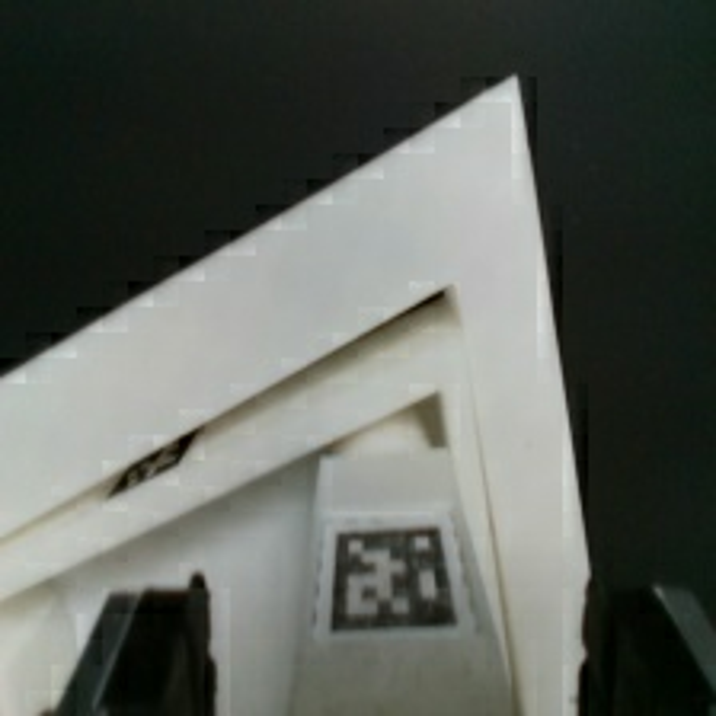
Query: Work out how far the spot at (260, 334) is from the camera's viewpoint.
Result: about 111 mm
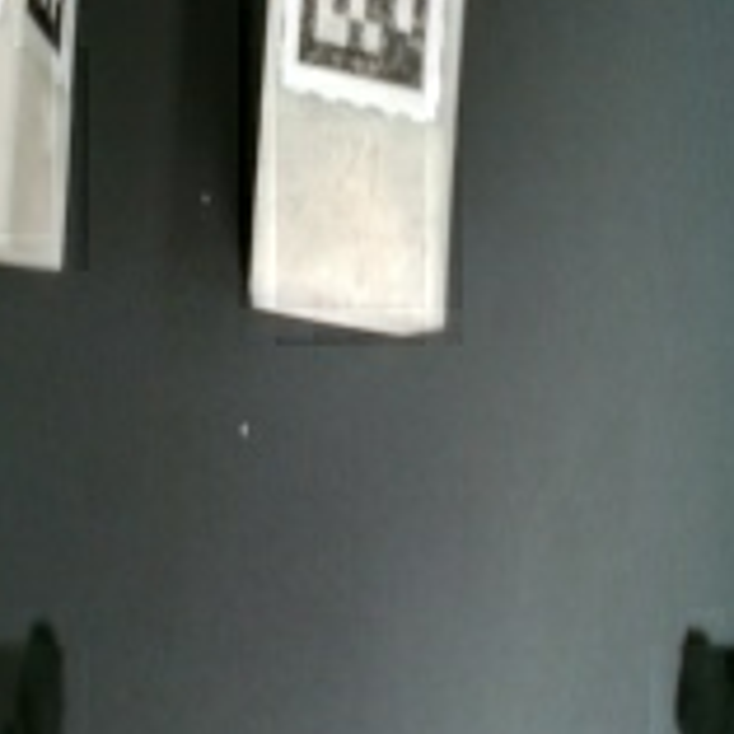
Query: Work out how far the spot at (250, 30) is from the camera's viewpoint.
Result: about 139 mm
